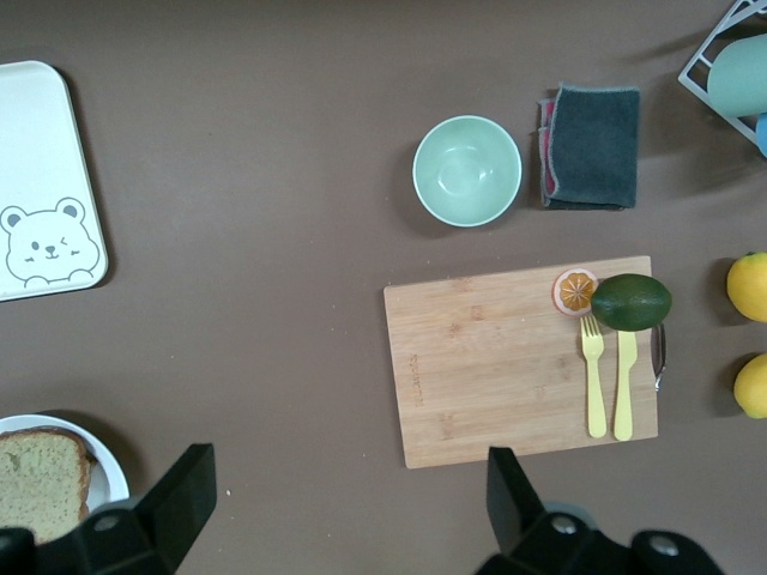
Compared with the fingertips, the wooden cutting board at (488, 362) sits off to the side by 0.141 metres to the right.
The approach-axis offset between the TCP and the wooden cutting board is 0.406 metres.
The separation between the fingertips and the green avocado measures 0.450 metres.
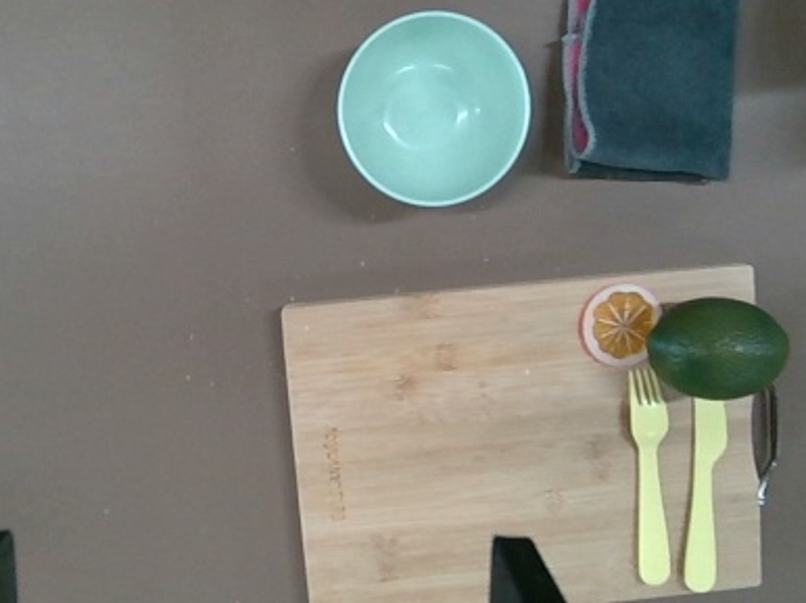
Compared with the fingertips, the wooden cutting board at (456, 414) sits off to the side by 0.113 metres to the right.
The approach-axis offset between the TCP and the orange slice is 0.387 metres.
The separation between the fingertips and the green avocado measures 0.429 metres.
